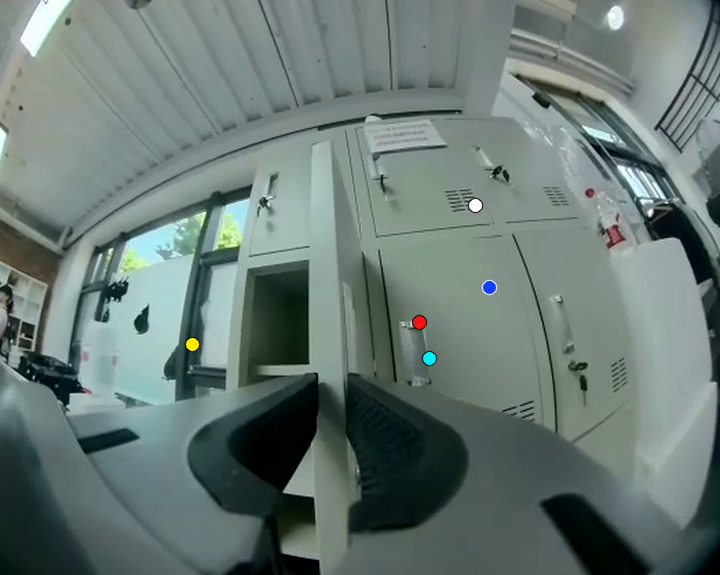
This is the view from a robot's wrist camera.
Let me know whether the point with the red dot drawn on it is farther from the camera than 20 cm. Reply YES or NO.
YES
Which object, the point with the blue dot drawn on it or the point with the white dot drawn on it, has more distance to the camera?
the point with the white dot drawn on it
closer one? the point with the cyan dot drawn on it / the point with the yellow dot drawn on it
the point with the cyan dot drawn on it
